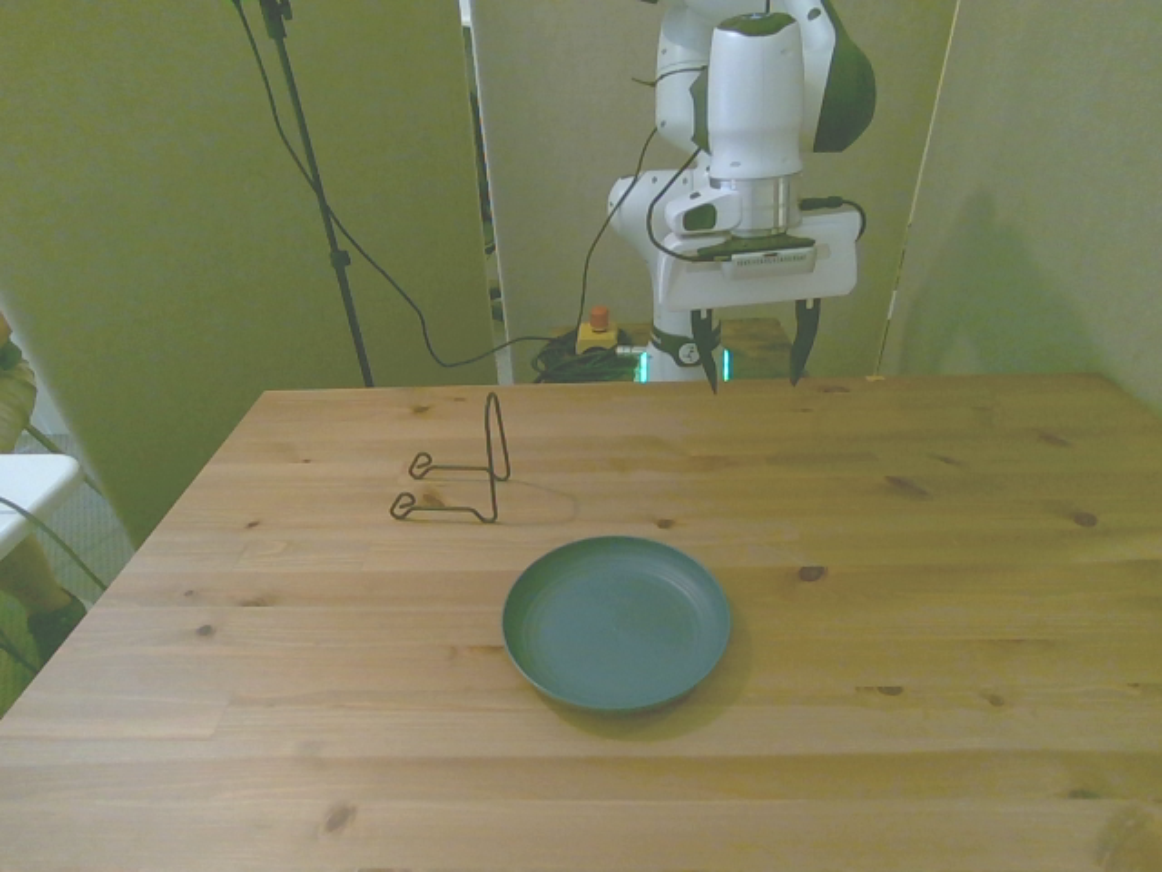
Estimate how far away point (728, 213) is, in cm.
65.1
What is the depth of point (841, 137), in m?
0.696
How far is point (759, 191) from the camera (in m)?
0.636
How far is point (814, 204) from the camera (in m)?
0.678
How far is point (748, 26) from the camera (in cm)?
59.4
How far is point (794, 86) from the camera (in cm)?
60.3
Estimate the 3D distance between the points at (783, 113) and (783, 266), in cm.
14.2
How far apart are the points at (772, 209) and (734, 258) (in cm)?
6.4
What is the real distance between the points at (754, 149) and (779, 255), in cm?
10.9
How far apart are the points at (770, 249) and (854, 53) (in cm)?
19.8
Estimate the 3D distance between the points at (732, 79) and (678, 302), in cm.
20.4
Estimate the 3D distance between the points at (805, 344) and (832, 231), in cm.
11.7
